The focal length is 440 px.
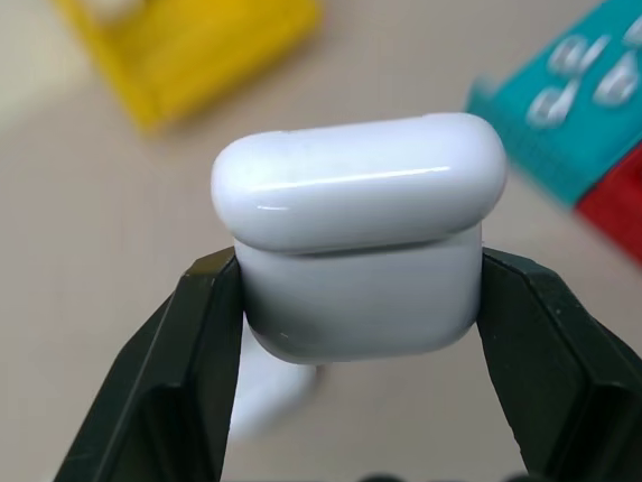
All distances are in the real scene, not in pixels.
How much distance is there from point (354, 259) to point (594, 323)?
4.0cm

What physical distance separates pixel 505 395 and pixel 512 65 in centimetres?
22.7

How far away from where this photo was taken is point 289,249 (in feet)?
0.260

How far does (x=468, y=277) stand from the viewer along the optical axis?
86mm

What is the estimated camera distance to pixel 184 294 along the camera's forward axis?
2.97 inches

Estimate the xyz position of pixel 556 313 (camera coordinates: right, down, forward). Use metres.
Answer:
(0.037, 0.011, 0.070)

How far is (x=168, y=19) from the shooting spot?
0.971 feet

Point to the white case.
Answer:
(357, 237)

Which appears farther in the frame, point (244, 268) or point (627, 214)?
point (627, 214)

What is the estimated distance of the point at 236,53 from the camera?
0.750 ft

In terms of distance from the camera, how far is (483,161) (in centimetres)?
7.4

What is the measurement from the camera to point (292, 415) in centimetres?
19.3

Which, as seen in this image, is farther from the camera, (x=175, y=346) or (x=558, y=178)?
(x=558, y=178)

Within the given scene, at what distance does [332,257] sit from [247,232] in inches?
0.65

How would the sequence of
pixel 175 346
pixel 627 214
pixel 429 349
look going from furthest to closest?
pixel 627 214, pixel 429 349, pixel 175 346

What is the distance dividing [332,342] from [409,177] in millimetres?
37

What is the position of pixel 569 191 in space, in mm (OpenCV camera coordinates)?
(117, -24, 208)

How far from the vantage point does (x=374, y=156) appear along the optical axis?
75mm
